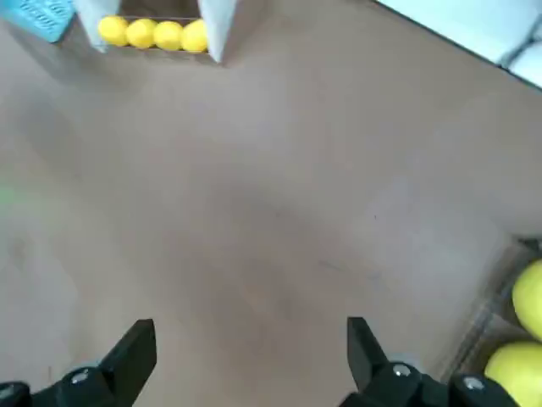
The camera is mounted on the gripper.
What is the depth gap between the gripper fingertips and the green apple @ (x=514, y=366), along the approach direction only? Approx. 21.6 centimetres.
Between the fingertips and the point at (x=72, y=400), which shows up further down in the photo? The point at (x=72, y=400).
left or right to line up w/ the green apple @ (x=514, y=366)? Right.
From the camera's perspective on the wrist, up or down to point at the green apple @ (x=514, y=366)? Down.
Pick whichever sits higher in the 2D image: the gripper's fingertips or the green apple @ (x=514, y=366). The gripper's fingertips.
